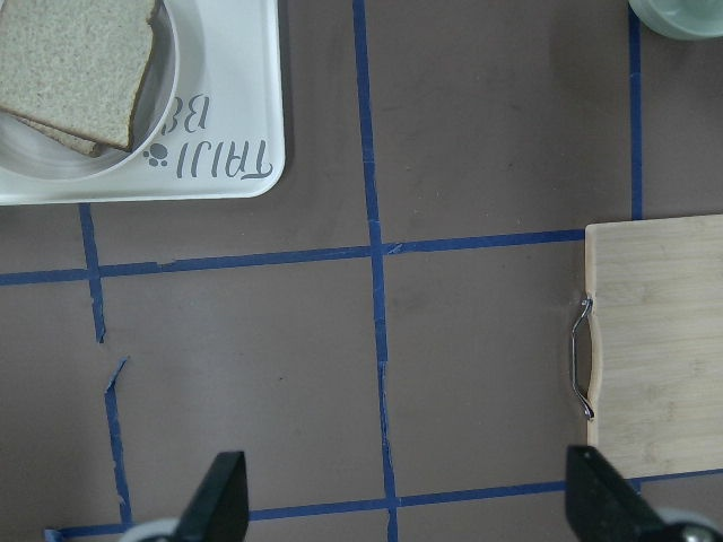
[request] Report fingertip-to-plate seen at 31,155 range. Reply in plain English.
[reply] It measures 42.6 centimeters.
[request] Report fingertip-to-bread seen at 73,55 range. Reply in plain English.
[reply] It measures 38.7 centimeters.
